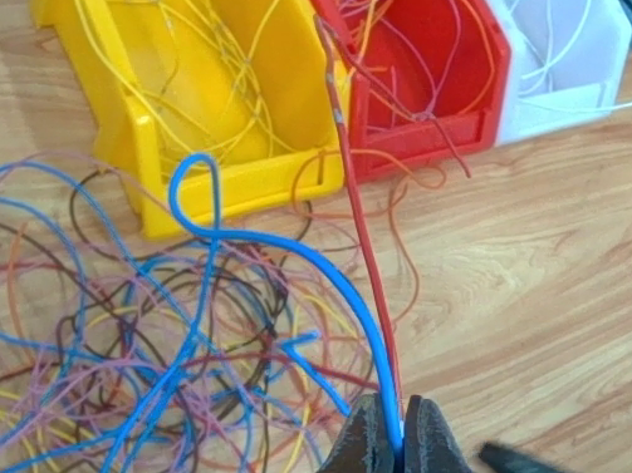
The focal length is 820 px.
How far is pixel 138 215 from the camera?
0.444 metres

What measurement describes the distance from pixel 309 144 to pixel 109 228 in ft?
0.390

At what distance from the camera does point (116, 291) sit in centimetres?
43.1

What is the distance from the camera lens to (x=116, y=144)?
16.67 inches

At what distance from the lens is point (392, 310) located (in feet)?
1.624

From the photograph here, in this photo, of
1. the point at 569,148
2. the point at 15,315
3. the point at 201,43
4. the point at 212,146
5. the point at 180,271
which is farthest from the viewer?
the point at 569,148

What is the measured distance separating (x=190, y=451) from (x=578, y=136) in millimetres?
382

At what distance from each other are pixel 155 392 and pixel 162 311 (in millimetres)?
44

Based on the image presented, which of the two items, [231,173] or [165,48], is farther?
[165,48]

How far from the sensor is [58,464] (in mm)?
391

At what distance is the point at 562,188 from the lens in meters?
0.590

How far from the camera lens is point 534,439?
0.499 metres

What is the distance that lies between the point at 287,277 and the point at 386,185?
4.01 inches

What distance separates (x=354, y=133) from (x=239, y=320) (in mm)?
122

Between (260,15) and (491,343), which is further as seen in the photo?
(491,343)

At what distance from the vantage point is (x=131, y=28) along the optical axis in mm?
494

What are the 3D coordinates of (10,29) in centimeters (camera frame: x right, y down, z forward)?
(-16.2, -11.0, 46.9)

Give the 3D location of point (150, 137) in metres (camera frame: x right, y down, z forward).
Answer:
(-0.075, -0.045, 0.391)

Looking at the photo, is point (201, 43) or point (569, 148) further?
point (569, 148)

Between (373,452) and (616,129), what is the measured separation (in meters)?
0.589

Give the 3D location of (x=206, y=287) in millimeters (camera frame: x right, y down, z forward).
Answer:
(-57, 28, 446)

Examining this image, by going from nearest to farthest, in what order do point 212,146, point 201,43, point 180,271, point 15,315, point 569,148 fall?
point 15,315 → point 180,271 → point 212,146 → point 201,43 → point 569,148

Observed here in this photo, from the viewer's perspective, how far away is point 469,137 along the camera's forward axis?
526mm
